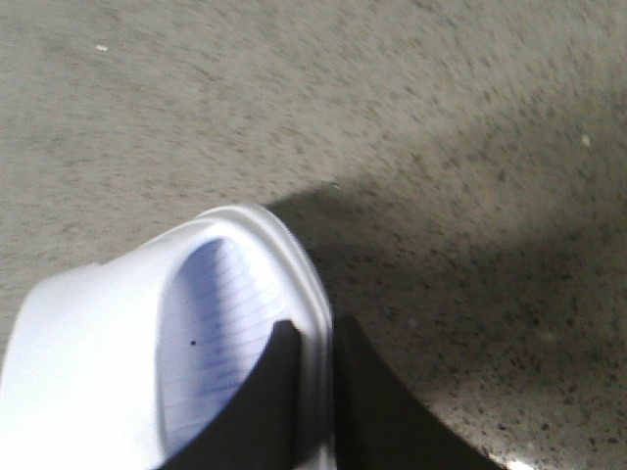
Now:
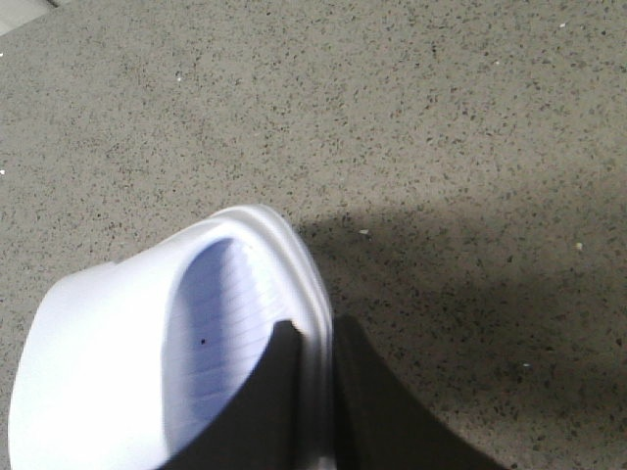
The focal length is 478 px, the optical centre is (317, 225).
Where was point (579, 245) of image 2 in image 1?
[587, 142]
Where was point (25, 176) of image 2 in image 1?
out of view
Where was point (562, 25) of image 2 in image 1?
out of view
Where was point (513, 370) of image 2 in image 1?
[527, 312]
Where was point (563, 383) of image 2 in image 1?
[591, 317]
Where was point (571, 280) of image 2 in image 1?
[583, 188]
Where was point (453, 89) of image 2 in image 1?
out of view
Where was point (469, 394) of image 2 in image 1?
[478, 348]
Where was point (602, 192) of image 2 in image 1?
[607, 69]
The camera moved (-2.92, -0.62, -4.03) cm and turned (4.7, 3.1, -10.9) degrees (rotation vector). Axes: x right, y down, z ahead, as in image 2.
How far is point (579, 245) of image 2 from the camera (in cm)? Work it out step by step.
Match in image 1: (587, 142)
Lens distortion: small
With the camera's turn undone = (587, 142) rotated by (-4.7, -3.1, 10.9) degrees = (559, 232)
Parallax in x = 559 - 579 = -20 px
Pixels from centre = 559 - 317 = 242 px
Depth = (focal length * move right - pixels from centre * move ahead) / parallax = (478 * (-2.92) - 242 * (-4.03)) / (-20) = (-1395.76 - (-975.26)) / (-20) = -420.5 / (-20) = 21.0 cm
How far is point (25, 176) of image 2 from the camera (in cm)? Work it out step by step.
Match in image 1: out of view, so can't triangulate
Depth ~ 40.0 cm
